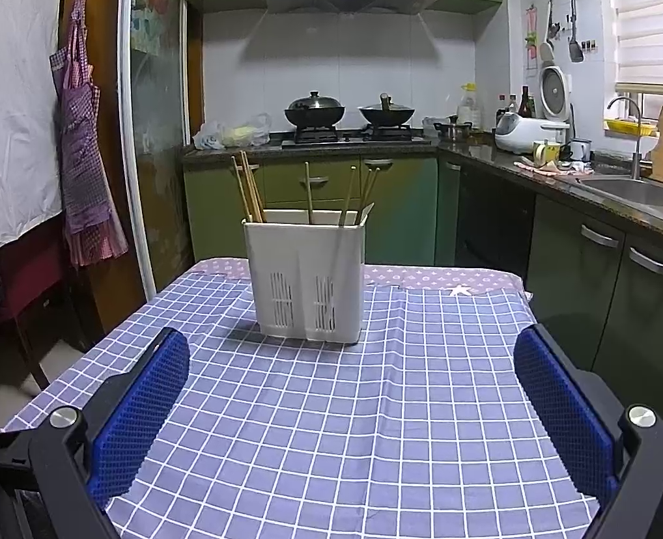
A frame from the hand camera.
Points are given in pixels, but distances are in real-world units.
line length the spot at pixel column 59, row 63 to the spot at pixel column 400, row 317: 146 centimetres
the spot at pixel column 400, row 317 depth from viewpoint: 57 centimetres
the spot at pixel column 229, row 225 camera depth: 198 centimetres
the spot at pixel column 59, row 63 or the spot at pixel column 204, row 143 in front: the spot at pixel column 59, row 63
